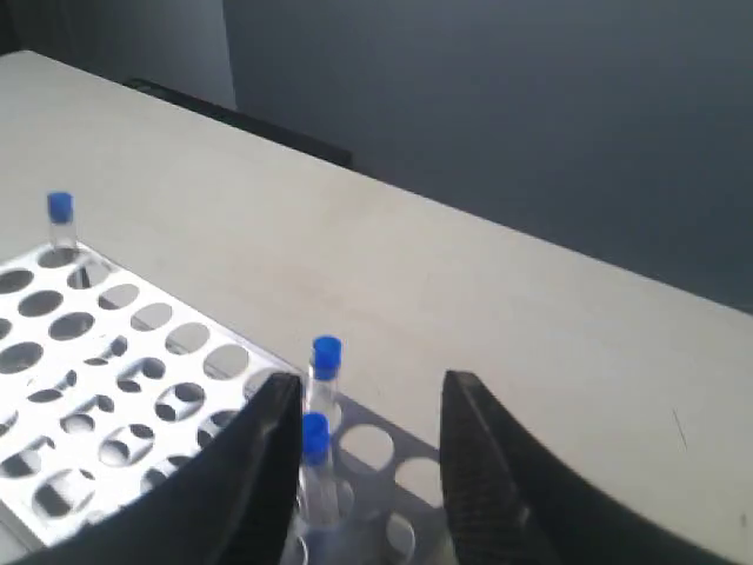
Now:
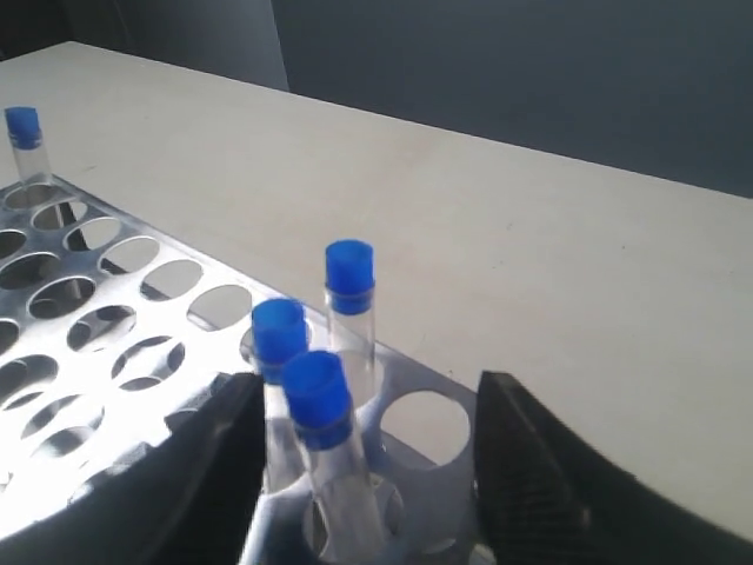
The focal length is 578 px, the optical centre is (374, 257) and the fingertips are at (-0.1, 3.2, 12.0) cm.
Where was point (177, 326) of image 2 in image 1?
[197, 375]
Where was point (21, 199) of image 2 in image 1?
[52, 260]
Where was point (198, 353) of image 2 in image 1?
[215, 396]
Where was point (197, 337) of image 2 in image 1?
[213, 384]
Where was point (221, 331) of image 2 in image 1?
[231, 379]
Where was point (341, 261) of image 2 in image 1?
[322, 351]
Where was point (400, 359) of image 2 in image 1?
[350, 403]
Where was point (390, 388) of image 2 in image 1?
[345, 421]
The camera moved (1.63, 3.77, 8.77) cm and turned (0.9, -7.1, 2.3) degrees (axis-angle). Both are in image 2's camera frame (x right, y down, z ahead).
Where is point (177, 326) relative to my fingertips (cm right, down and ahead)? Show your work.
In image 1: (197, 375)
Lens distortion: small
Corrected for the turn = (197, 375) rotated by (-0.9, 7.1, -2.3) degrees = (277, 386)
Disparity in x = 277 − 177 = 100 px
Pixels from centre = 277 − 374 = -97 px
Depth = (focal length × move right − pixels from centre × move ahead) / disparity = (578 × 1.63 − (-97) × 8.77) / 100 = (942.14 − (-850.69)) / 100 = 1792.83 / 100 = 17.9 cm
Right of the camera = (x − centre x) × depth / focal length = (177 − 374) × 17.9 / 578 = -6.1 cm
Down from the camera = (y − centre y) × depth / focal length = (326 − 257) × 17.9 / 578 = 2.1 cm
Offset = (right, down, depth) − fingertips = (-6.1, 2.1, 17.9) − (-0.1, 3.2, 12.0) = (-6.0, -1.1, 5.9) cm
Between the fingers? no
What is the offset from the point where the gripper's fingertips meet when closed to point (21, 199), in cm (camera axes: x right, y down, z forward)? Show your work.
In image 1: (52, 260)
Lens distortion: small
Corrected for the turn = (52, 260) rotated by (-0.9, 7.1, -2.3) degrees = (141, 279)
Disparity in x = 141 − 21 = 120 px
Pixels from centre = 141 − 374 = -233 px
Depth = (focal length × move right − pixels from centre × move ahead) / disparity = (578 × 1.63 − (-233) × 8.77) / 120 = (942.14 − (-2043.41)) / 120 = 2985.55 / 120 = 24.9 cm
Right of the camera ≈ -15.1 cm
Down from the camera ≈ -2.4 cm
Offset = (right, down, depth) − fingertips = (-15.1, -2.4, 24.9) − (-0.1, 3.2, 12.0) = (-15.0, -5.6, 12.9) cm
Between the fingers? no
